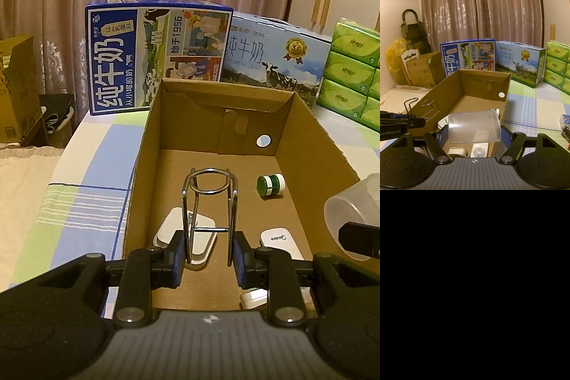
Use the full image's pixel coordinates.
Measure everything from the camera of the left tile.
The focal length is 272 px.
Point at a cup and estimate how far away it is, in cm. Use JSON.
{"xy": [366, 209], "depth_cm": 15.6}
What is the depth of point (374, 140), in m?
0.602
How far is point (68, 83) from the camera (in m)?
1.480
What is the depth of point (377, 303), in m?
0.057
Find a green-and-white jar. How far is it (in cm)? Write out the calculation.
Position in the image: (270, 185)
Opposite edges: (256, 188), (285, 183)
Size in the image = sqrt((285 - 256)**2 + (188 - 183)**2) = 29 px
Physical size ~ 4.3 cm
Distance = focal length * physical size / size in the image = 272 * 4.3 / 29 = 40.3 cm
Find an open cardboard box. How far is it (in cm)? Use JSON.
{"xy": [323, 137], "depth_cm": 31.7}
